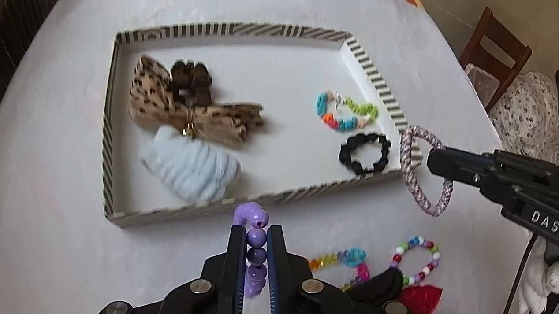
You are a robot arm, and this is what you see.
> Which 3D move takes the red bow located at 420,299 to the leopard bow located at 153,104, stated as camera left/right, up/down and forward/back distances?
1: 0.267 m right, 0.197 m up, 0.019 m forward
2: 0.267 m left, 0.197 m up, 0.019 m forward
3: 0.267 m right, 0.197 m down, 0.019 m forward
4: 0.267 m left, 0.197 m down, 0.019 m forward
2
> Someone wants to drag the black scrunchie located at 359,140 to the pale blue scrunchie located at 197,169. Do they drag it right or left in the picture?
1: right
2: left
2
> With the gripper camera view in mind, would the pale blue scrunchie located at 197,169 be wider than 0.033 m?
1: Yes
2: No
1
> When the pale blue scrunchie located at 197,169 is moved to the red bow located at 420,299, is the motion up or down in the image?
1: up
2: down
2
